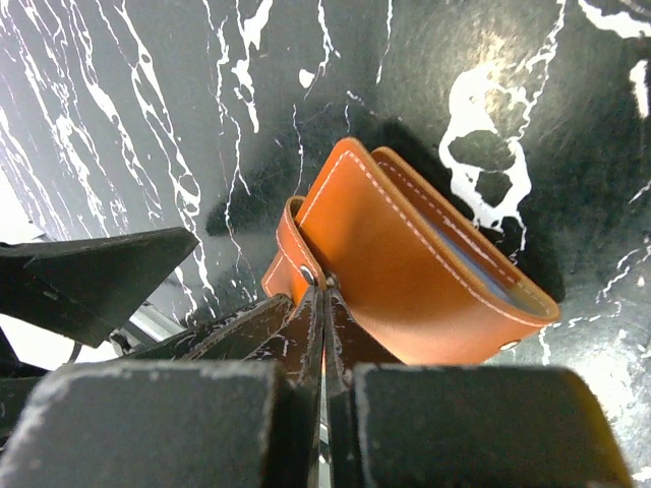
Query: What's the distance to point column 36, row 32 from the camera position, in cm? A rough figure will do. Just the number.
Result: 24
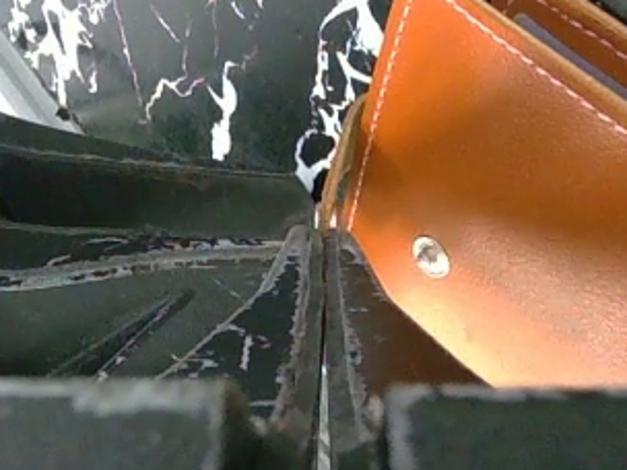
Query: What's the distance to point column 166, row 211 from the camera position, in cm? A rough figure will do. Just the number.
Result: 19
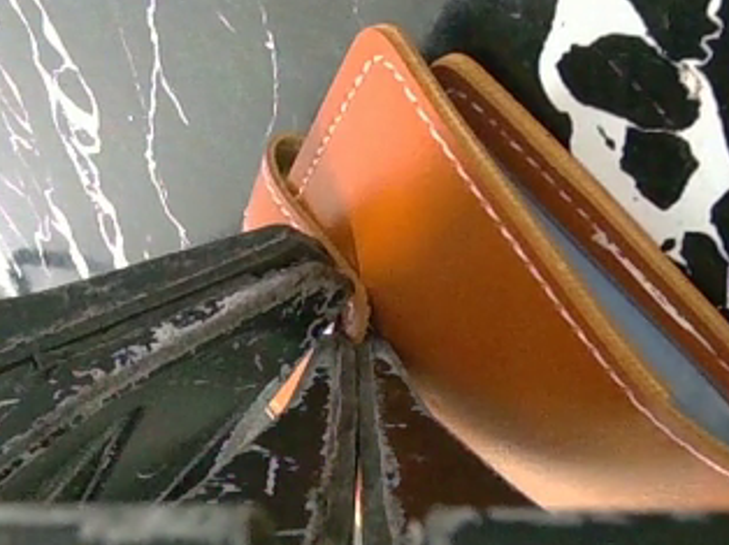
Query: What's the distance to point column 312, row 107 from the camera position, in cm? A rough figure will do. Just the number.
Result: 15
